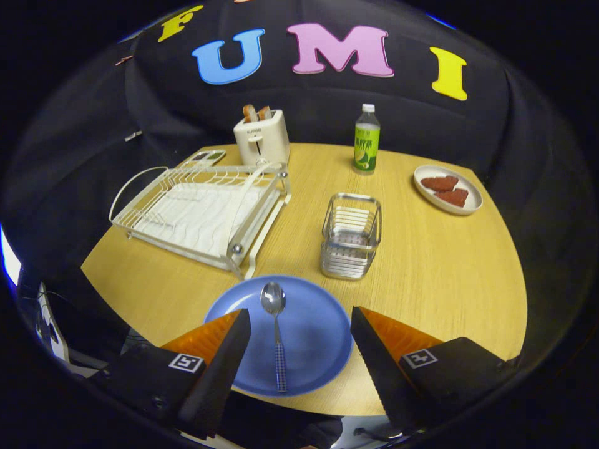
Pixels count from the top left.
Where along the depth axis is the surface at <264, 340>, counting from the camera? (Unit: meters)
0.228 meters
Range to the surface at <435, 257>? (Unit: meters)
0.296 meters
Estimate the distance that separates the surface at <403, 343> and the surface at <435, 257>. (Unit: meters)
0.283 meters
